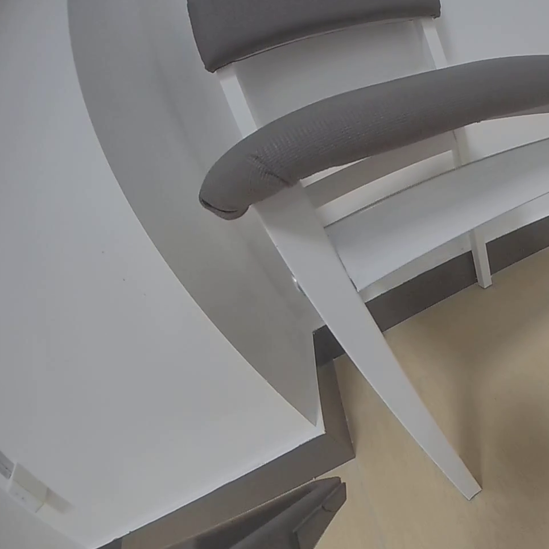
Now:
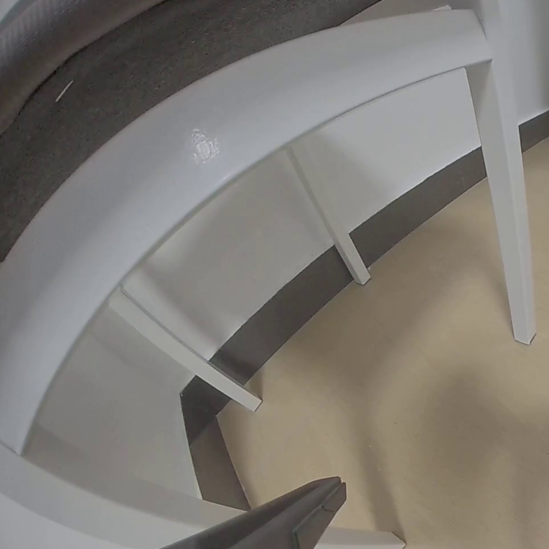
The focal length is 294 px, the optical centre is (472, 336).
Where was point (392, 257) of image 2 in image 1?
[513, 271]
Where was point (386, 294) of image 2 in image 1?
[504, 300]
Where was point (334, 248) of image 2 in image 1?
[470, 253]
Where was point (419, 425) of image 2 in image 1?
[514, 403]
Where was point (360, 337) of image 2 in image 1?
[477, 328]
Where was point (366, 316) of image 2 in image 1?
[484, 313]
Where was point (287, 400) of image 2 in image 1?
[404, 361]
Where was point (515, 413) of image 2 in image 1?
out of view
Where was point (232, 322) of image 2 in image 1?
[375, 288]
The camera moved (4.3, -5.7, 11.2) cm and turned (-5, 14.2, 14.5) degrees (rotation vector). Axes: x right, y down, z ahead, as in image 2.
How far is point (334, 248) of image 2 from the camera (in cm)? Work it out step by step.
Same point in image 1: (470, 253)
Lens distortion: too large to triangulate
Depth: about 54.0 cm
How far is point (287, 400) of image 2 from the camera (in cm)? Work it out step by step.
Same point in image 1: (404, 361)
Lens distortion: too large to triangulate
Depth: about 45.4 cm
